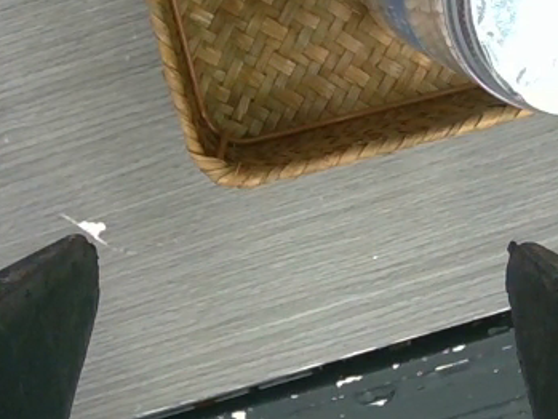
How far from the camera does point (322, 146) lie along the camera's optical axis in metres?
0.263

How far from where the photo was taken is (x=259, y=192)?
312 millimetres

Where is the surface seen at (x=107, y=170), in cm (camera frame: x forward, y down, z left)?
(30.7, -1.7, 7.5)

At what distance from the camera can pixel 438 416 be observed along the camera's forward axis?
0.352m

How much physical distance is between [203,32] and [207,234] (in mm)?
90

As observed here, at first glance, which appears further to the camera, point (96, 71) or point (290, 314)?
point (290, 314)

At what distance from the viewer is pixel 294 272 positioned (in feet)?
1.069

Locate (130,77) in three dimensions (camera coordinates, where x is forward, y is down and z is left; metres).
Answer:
(0.294, -0.056, 0.063)

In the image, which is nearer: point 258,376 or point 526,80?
point 526,80

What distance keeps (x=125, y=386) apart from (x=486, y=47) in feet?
0.859

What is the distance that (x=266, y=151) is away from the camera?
283 mm

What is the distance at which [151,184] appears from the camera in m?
0.310

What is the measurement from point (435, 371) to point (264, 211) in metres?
0.120

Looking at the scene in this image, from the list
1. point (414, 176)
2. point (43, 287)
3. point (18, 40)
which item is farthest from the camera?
point (414, 176)

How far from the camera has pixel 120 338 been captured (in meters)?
0.335

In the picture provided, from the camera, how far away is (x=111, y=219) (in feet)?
1.035

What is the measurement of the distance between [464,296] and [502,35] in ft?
0.687

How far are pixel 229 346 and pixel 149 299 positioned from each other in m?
0.044

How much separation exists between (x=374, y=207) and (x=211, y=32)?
0.106m

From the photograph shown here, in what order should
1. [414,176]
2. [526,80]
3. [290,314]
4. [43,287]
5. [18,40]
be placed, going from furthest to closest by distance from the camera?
[290,314], [414,176], [18,40], [526,80], [43,287]

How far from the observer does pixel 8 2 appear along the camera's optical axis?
0.928 feet

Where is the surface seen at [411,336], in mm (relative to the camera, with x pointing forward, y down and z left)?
(338, 62, -65)
